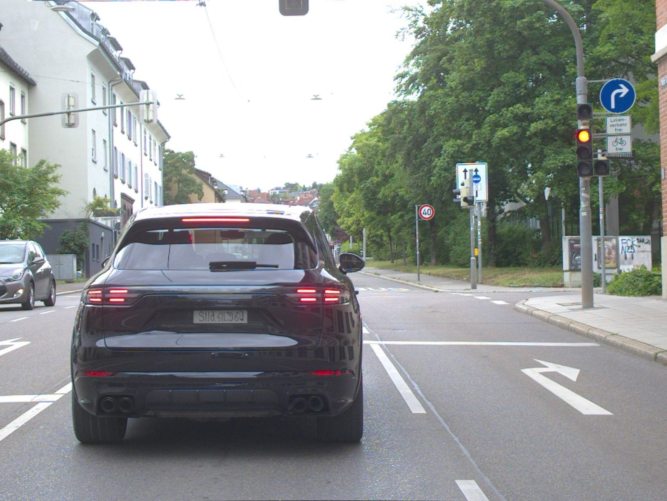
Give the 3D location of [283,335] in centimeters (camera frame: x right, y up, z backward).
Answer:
(-32, -53, -895)

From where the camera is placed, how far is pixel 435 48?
59109 millimetres

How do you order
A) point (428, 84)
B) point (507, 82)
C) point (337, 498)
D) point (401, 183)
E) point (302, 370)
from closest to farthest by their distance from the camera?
point (337, 498), point (302, 370), point (507, 82), point (428, 84), point (401, 183)

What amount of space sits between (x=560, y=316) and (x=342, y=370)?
48.5 feet

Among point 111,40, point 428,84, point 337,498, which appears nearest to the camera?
point 337,498

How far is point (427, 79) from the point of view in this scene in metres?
57.9

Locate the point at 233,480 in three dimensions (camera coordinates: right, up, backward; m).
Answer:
(-0.60, -1.37, -8.61)

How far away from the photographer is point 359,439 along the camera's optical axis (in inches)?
379

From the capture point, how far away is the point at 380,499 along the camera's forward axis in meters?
8.43

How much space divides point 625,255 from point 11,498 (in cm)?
3542

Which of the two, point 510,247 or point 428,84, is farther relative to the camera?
point 510,247

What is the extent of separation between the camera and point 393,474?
349 inches

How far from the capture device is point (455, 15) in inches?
1980

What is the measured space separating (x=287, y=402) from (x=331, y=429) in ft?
2.00

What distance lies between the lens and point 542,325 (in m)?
23.0

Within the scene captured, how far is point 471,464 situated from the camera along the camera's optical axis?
9128mm

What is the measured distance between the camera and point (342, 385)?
9018 mm

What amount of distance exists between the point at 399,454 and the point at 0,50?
185 ft

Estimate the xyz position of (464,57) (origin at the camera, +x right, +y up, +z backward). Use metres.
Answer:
(5.06, 7.42, -55.38)

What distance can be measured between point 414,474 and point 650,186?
3891 cm

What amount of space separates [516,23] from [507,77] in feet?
6.67

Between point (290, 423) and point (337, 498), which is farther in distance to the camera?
point (290, 423)

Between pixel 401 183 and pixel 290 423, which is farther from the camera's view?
pixel 401 183
